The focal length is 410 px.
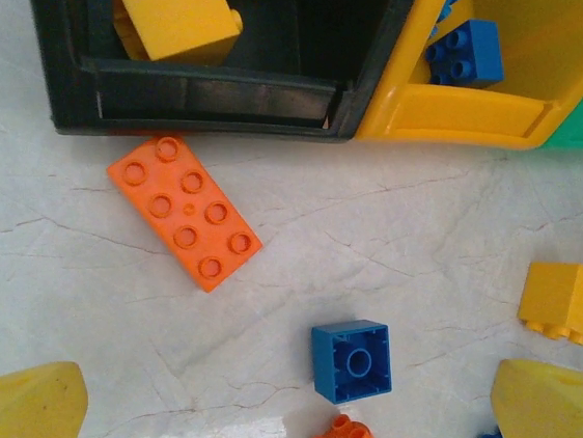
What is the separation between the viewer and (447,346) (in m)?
0.24

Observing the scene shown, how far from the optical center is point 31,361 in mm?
155

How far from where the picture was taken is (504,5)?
235 millimetres

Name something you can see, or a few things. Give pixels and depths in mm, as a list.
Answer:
- table (425, 248): 235 mm

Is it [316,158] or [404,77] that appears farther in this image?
[316,158]

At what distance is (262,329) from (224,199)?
0.217 feet

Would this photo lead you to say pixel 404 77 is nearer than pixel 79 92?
No

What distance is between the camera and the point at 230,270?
0.555 ft

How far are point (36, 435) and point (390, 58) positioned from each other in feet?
0.52

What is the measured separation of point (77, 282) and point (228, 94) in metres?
0.10

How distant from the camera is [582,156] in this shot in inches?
11.68

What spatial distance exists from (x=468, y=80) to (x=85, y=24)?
182 mm

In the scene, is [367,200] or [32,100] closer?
[32,100]

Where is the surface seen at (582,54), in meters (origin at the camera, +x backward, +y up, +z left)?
(-0.200, 0.080, -0.141)

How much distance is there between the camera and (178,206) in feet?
0.54

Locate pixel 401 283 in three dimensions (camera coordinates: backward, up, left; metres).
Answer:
(-0.226, -0.036, -0.061)

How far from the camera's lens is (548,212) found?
278 mm

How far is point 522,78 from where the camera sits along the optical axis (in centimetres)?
22.8
